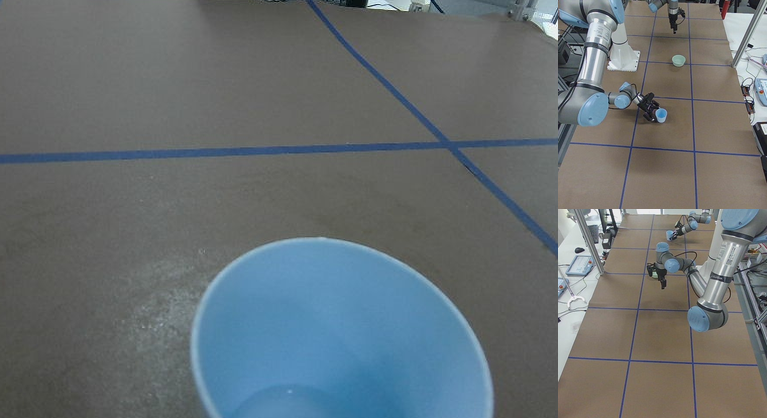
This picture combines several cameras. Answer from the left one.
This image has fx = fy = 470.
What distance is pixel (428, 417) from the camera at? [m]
0.133 metres.
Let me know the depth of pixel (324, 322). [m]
0.163 metres.
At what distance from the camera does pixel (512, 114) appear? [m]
0.474 metres.
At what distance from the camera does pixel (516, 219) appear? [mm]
328 millimetres.
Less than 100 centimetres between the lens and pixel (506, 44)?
Yes.
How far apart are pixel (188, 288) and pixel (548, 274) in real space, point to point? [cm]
21.8 centimetres.
